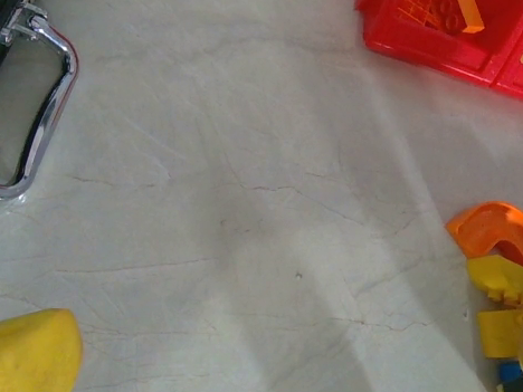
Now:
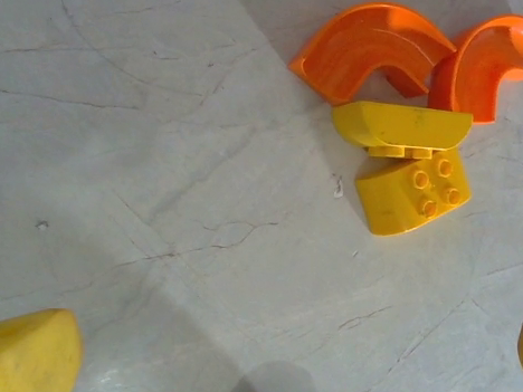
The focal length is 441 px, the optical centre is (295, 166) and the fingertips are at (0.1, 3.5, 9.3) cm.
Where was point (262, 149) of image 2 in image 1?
[424, 271]
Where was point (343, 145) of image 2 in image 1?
[471, 286]
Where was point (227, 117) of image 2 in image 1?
[408, 245]
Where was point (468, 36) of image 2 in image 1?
out of view
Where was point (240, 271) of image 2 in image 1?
[400, 351]
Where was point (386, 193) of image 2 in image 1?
[499, 325]
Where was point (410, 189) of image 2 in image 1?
[516, 326]
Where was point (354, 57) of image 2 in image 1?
[488, 230]
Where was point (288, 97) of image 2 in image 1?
[443, 245]
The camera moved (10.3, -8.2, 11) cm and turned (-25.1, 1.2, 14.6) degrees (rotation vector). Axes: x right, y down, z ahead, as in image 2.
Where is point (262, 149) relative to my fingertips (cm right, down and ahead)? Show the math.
Same point in image 1: (424, 271)
Lens distortion: small
With the camera's turn undone = (424, 271) rotated by (25.1, -1.2, -14.6) degrees = (413, 41)
Shift in x = 413 - 262 = 151 px
Pixels from centre = 413 - 295 = 118 px
Depth = (focal length * move right - pixels from centre * move ahead) / shift = (441 * 10.3 - 118 * 11) / 151 = (4542.3 - 1298) / 151 = 3244.3 / 151 = 21.5 cm
Right of the camera = (x - centre x) * depth / focal length = (262 - 295) * 21.5 / 441 = -1.6 cm
Down from the camera = (y - centre y) * depth / focal length = (149 - 166) * 21.5 / 441 = -0.8 cm
From the fingertips = (right, down, depth) - fingertips = (-1.6, -0.8, 21.5) - (0.1, 3.5, 9.3) = (-1.7, -4.3, 12.2) cm
Would closing now pinch that exact spot? no
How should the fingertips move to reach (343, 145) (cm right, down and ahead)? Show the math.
Same point in image 1: (471, 286)
Lens distortion: small
With the camera's turn undone = (471, 286) rotated by (25.1, -1.2, -14.6) degrees = (460, 44)
Shift in x = 460 - 343 = 117 px
Pixels from centre = 460 - 295 = 165 px
Depth = (focal length * move right - pixels from centre * move ahead) / shift = (441 * 10.3 - 165 * 11) / 117 = (4542.3 - 1815) / 117 = 2727.3 / 117 = 23.3 cm
Right of the camera = (x - centre x) * depth / focal length = (343 - 295) * 23.3 / 441 = 2.5 cm
Down from the camera = (y - centre y) * depth / focal length = (145 - 166) * 23.3 / 441 = -1.1 cm
From the fingertips = (right, down, depth) - fingertips = (2.5, -1.1, 23.3) - (0.1, 3.5, 9.3) = (2.4, -4.6, 14.0) cm
Would closing now pinch that exact spot? no
